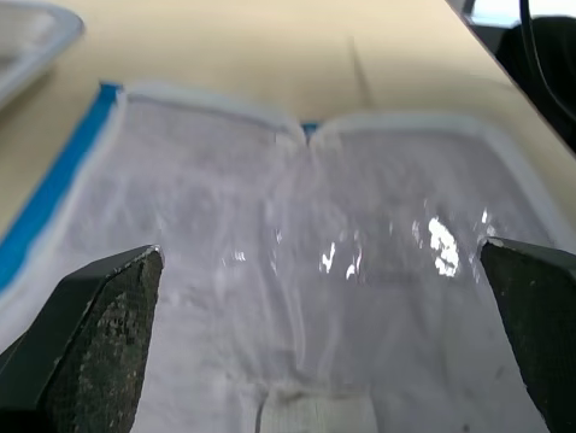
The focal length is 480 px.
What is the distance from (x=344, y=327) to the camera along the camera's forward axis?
13.1 centimetres

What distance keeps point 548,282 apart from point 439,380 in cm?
5.4

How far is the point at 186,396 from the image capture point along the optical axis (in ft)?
0.368

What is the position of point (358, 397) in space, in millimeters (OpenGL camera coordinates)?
(17, -44, -116)

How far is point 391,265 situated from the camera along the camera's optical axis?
15.0 centimetres

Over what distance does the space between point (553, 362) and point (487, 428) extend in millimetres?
47

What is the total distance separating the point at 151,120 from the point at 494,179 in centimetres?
14.6

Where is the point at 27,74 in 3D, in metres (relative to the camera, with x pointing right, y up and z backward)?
(-0.123, 0.067, -0.219)

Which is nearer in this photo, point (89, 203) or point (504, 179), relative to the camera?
point (89, 203)

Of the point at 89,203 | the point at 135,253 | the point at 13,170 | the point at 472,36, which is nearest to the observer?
the point at 135,253

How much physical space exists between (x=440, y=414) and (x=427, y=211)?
77 millimetres

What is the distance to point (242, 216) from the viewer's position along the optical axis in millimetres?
162

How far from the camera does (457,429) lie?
0.369ft

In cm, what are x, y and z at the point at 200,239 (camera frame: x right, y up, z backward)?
(-2.8, -0.7, -15.2)

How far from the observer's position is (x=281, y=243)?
15.3cm

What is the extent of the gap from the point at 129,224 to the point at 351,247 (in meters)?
0.072

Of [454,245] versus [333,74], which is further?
[333,74]

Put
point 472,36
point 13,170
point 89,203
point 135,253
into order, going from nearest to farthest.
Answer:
point 135,253 → point 89,203 → point 13,170 → point 472,36

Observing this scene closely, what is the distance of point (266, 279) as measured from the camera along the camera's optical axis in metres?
0.142

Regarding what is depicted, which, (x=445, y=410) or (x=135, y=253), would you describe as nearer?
(x=135, y=253)

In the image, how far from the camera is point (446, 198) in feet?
0.592

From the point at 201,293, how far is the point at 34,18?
22.0cm

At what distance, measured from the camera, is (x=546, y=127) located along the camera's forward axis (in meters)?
0.250
